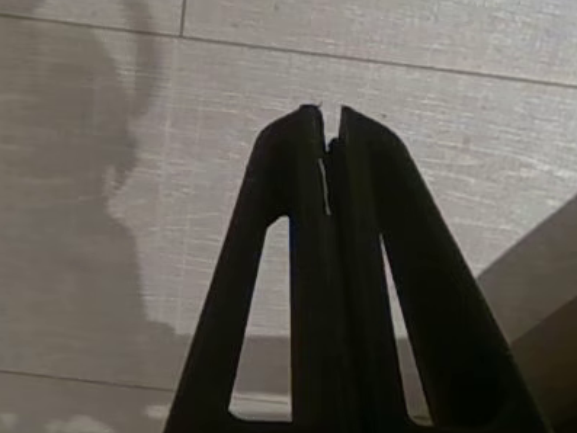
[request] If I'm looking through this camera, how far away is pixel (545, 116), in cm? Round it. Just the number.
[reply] 45
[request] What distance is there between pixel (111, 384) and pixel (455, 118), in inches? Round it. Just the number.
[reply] 9
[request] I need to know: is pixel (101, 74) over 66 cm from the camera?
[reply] no
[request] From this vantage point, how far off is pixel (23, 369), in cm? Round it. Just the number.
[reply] 51
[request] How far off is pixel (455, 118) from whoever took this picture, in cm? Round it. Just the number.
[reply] 45
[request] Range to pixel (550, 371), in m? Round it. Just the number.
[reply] 0.52
